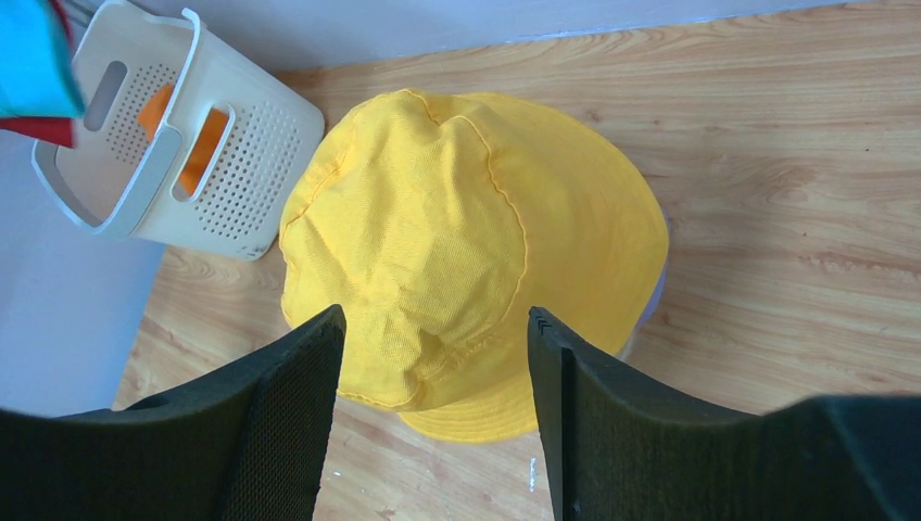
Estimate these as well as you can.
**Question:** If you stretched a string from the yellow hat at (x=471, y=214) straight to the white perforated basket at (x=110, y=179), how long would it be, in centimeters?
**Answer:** Approximately 78.3 centimeters.

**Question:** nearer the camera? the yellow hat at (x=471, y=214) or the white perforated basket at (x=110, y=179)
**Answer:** The yellow hat is the nearer one.

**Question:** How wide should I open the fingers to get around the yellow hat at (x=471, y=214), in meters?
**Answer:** roughly 0.209 meters

